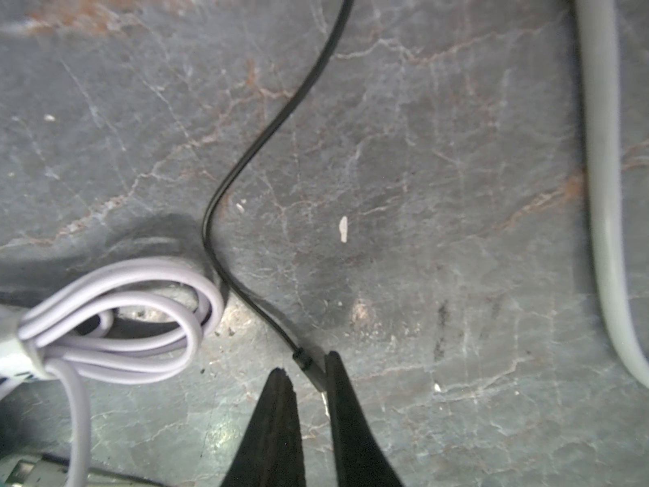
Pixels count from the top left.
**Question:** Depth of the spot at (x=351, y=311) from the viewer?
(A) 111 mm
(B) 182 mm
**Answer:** (A) 111 mm

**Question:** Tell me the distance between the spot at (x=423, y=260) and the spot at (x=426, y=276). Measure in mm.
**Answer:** 6 mm

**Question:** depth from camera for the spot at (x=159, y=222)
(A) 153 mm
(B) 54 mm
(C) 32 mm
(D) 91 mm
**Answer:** (D) 91 mm

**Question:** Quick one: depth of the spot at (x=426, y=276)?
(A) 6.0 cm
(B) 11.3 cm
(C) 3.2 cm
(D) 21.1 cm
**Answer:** (B) 11.3 cm

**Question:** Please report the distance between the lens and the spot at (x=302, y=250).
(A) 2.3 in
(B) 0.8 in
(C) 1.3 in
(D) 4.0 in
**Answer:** (D) 4.0 in

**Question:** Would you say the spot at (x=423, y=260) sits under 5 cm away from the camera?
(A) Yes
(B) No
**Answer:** (B) No

